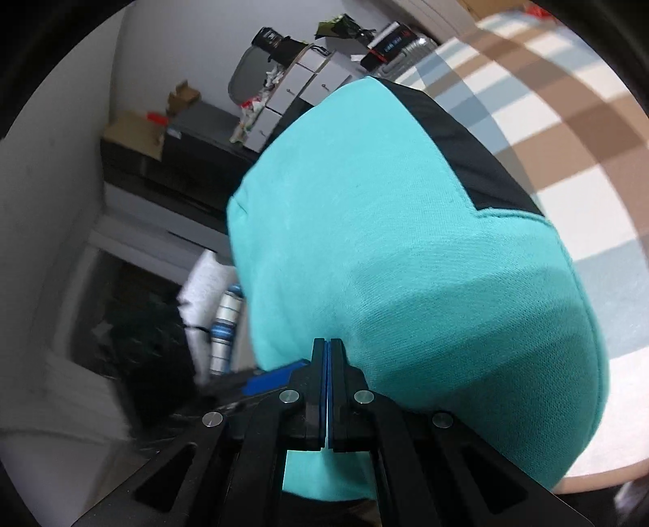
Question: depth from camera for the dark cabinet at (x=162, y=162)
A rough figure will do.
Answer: 164 centimeters.

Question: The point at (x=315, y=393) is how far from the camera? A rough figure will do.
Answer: 8 centimeters.

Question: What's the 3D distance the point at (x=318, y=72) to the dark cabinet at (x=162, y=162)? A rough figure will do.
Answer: 152 centimeters.

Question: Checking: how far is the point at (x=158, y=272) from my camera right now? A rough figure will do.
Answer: 253 centimeters.

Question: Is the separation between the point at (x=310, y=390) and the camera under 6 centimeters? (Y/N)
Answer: N.

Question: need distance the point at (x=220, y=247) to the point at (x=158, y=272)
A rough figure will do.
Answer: 86 centimeters.

